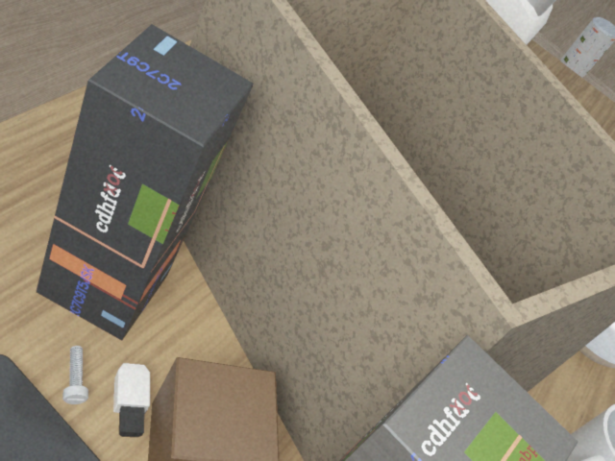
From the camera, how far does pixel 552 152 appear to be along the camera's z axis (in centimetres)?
54.2

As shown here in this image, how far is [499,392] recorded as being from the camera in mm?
343

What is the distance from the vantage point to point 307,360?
0.497 m

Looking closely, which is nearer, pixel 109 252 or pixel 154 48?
pixel 154 48

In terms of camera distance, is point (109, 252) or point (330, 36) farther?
point (330, 36)

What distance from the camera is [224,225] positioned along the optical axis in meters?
0.548

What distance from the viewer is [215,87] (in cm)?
42.3

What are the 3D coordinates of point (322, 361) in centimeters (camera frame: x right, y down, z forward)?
(0.9, 8.3, 48.3)

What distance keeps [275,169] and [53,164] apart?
213mm

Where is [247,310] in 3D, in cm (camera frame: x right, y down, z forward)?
(-4.3, 5.8, 54.4)

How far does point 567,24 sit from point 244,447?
10.952 feet

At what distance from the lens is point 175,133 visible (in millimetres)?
391

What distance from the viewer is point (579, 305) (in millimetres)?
406

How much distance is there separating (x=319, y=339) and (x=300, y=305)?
26mm

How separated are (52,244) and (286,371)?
0.175 m

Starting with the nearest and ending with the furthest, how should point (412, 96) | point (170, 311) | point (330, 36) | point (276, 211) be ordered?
point (276, 211)
point (170, 311)
point (330, 36)
point (412, 96)

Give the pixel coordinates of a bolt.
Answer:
[76,378]

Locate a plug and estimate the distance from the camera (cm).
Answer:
[132,399], 48.6 cm

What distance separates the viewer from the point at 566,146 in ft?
1.745
